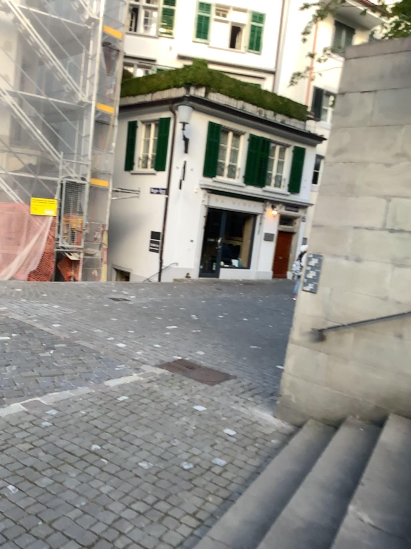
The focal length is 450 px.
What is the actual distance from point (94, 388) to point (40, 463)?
1607mm

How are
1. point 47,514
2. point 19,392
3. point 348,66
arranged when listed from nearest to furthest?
point 47,514 < point 348,66 < point 19,392

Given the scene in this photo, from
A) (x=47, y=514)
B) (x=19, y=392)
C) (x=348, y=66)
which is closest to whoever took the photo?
(x=47, y=514)

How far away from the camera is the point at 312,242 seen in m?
4.20

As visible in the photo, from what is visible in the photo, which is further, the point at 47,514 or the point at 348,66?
the point at 348,66

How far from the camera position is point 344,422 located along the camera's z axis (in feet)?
12.8

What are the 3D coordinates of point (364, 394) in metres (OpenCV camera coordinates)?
(1.35, 1.07, 3.84)

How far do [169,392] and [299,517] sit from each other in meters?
2.53

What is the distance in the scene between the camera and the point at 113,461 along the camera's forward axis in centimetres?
324

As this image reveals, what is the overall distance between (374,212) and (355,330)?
102 centimetres

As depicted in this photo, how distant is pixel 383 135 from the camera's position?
12.5 feet

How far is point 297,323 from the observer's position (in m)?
4.25

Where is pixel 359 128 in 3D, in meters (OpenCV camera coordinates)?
(1.35, -1.22, 3.95)

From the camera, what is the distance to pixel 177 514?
2.68 meters

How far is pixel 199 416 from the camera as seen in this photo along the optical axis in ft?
13.9

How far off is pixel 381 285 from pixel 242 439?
5.73ft

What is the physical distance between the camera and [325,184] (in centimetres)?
417

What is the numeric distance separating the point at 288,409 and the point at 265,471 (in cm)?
115

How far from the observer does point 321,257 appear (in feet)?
13.6

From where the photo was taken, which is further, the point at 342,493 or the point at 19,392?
the point at 19,392

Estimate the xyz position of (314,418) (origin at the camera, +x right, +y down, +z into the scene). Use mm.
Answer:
(1006, 1368, 4148)

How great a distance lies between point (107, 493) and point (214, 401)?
199 centimetres
